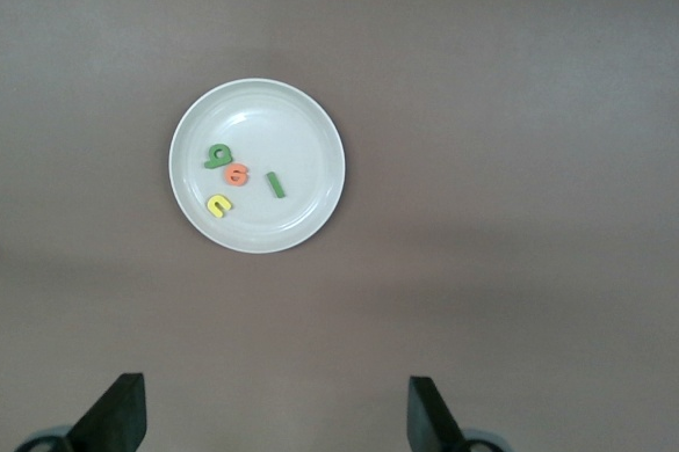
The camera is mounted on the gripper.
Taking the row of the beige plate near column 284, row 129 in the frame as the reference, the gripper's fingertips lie below it.
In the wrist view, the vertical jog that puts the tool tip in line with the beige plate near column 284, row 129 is 126 mm up.
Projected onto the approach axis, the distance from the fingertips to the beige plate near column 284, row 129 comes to 373 mm.
